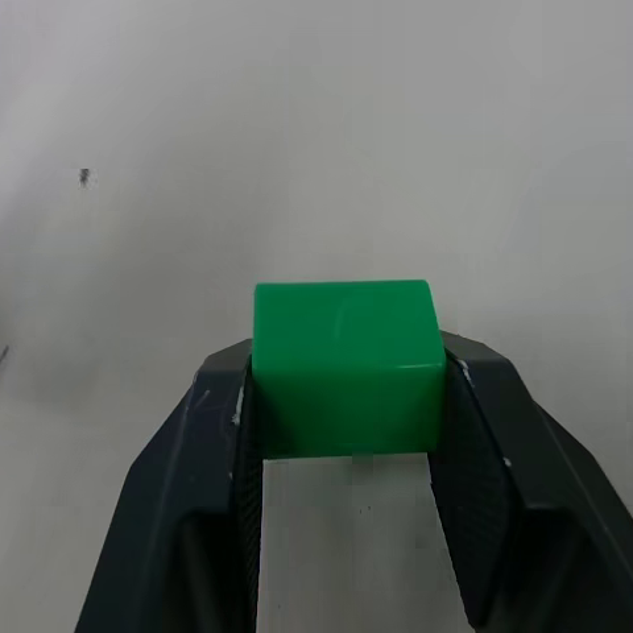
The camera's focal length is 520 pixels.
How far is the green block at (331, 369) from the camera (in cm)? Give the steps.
True size ≈ 2.8 cm
Edges: (252, 371), (443, 367)
Size in the image = √((443 - 252)² + (371 - 367)²) = 191 px
Depth = focal length × true size / size in the image = 520 × 2.8 / 191 = 7.6 cm
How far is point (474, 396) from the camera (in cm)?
6.7
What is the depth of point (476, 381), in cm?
6.9
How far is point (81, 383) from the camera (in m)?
0.14
